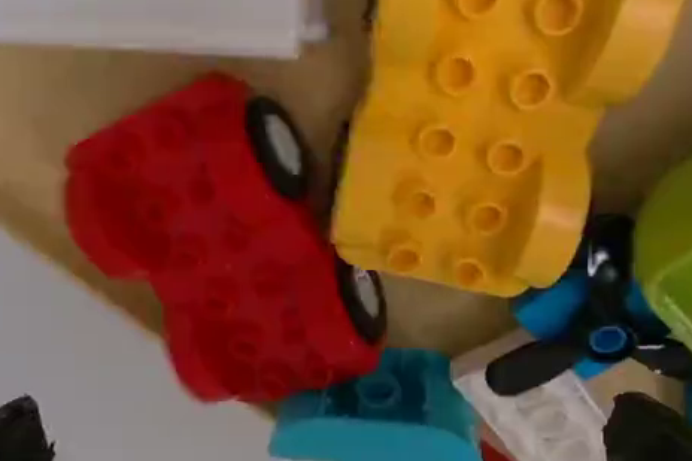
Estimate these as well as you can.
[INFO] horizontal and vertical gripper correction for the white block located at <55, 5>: 0.054 m to the left / 0.060 m up
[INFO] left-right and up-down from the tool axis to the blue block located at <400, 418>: 0.021 m to the right / 0.053 m down
